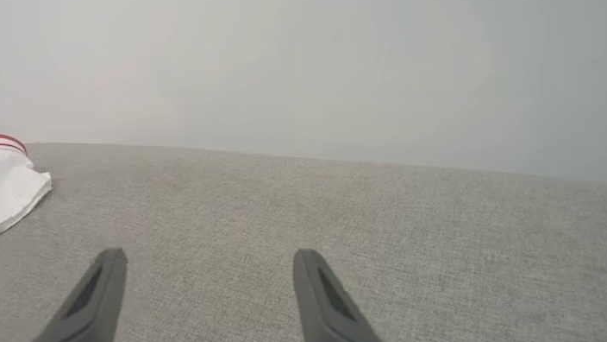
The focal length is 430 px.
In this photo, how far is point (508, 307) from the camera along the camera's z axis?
20.5 cm

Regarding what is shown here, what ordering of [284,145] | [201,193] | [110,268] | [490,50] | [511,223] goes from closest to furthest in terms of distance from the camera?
[110,268]
[511,223]
[201,193]
[490,50]
[284,145]

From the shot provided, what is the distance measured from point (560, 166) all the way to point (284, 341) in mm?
409

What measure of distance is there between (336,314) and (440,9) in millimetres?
429

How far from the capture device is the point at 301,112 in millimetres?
547

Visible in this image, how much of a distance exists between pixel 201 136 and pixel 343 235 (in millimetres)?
396

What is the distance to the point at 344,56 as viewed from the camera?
1.644ft

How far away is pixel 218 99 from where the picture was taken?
1.873ft

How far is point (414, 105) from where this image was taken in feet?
1.662

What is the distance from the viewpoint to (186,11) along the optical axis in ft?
1.712

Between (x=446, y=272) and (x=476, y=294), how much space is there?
0.017 m

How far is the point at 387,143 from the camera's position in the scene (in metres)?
0.535

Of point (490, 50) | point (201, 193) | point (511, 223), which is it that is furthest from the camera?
point (490, 50)

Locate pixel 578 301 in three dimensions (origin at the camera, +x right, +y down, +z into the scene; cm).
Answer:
(11.6, 5.6, 20.8)

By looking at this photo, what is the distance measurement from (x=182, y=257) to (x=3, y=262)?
0.135 meters

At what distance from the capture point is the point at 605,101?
0.457 meters

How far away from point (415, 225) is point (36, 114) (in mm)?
700

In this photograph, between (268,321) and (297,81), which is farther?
(297,81)

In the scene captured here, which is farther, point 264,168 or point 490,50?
point 490,50

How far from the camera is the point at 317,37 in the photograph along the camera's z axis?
1.631 ft

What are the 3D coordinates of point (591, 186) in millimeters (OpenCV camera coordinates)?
(167, 10, 293)

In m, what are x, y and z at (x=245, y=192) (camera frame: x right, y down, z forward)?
(-0.043, 0.016, 0.315)

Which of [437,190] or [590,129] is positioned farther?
[590,129]
